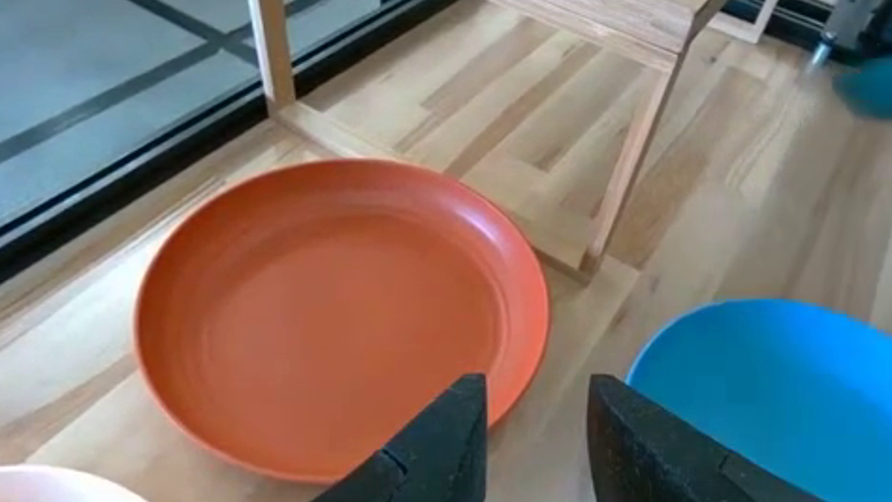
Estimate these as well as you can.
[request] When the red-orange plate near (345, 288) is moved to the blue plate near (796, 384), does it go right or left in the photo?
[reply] right
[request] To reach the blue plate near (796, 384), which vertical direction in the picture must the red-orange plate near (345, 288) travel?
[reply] down
